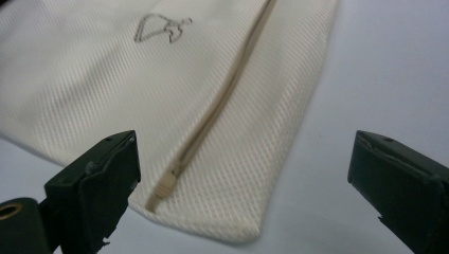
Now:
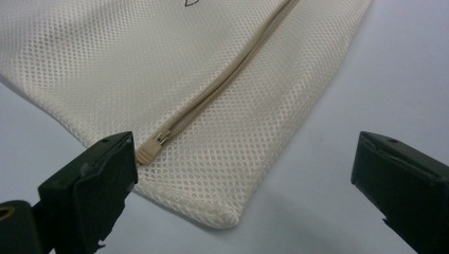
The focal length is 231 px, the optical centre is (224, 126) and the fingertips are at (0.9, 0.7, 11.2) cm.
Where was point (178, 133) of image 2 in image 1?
[189, 162]
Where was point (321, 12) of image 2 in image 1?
[294, 16]
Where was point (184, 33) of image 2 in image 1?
[175, 67]
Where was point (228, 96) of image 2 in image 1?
[226, 117]
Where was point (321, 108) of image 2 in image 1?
[313, 107]
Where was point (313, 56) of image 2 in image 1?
[296, 60]
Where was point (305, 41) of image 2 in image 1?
[285, 48]
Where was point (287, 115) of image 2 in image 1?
[283, 123]
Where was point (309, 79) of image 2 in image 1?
[296, 84]
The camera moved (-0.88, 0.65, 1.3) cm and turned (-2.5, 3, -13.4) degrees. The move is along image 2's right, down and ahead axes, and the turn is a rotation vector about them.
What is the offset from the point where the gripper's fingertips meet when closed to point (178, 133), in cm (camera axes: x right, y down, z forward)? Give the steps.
Same point in image 1: (189, 162)
Lens distortion: small
With the camera's turn undone = (189, 162) rotated by (2.5, -3, 13.4) degrees = (171, 142)
Shift in y = 142 - 133 = 9 px, too small to triangulate
Depth ≈ 15.9 cm
Right of the camera = (x - centre x) × depth / focal length = (178 - 224) × 15.9 / 231 = -3.2 cm
Down from the camera = (y - centre y) × depth / focal length = (133 - 126) × 15.9 / 231 = 0.5 cm
From the fingertips = (right, down, depth) - fingertips = (-3.2, 0.5, 15.9) - (0.9, 0.7, 11.2) = (-4.1, -0.2, 4.7) cm
Between the fingers? no
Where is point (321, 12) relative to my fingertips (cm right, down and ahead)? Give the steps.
Same point in image 1: (294, 16)
Lens distortion: small
With the camera's turn undone = (294, 16) rotated by (2.5, -3, 13.4) degrees = (307, 24)
Shift in x = 307 - 321 = -14 px
Pixels from centre = 307 - 224 = 83 px
Depth = (focal length × move right - pixels from centre × move ahead) / shift = (231 × (-0.88) - 83 × 1.3) / (-14) = (-203.28 - 107.9) / (-14) = -311.18 / (-14) = 22.2 cm
Right of the camera ≈ 9.4 cm
Down from the camera ≈ -11.1 cm
From the fingertips = (right, down, depth) - fingertips = (9.4, -11.1, 22.2) - (0.9, 0.7, 11.2) = (8.5, -11.8, 11.0) cm
Between the fingers? no
